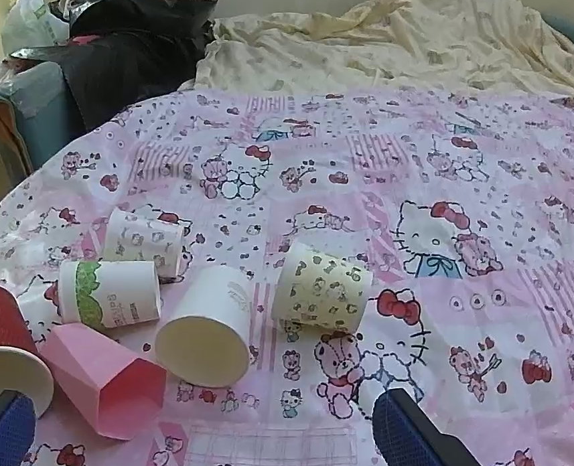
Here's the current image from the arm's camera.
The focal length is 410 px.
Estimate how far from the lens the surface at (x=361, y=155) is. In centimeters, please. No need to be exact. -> 61 centimetres
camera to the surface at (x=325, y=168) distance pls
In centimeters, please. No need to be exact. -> 58 centimetres
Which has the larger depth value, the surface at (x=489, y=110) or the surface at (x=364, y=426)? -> The surface at (x=489, y=110)
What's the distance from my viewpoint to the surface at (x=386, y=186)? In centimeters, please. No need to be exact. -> 54 centimetres
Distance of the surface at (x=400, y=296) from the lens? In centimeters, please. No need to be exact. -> 38 centimetres
